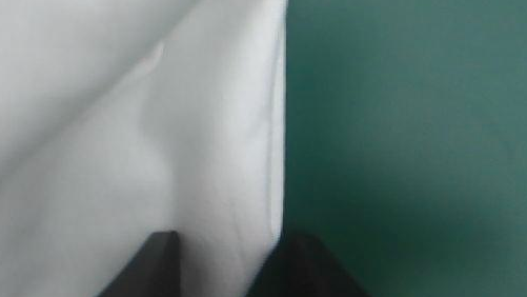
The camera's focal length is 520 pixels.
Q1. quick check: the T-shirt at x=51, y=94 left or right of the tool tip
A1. left

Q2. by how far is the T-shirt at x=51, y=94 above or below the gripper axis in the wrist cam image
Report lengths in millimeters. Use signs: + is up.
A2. 42

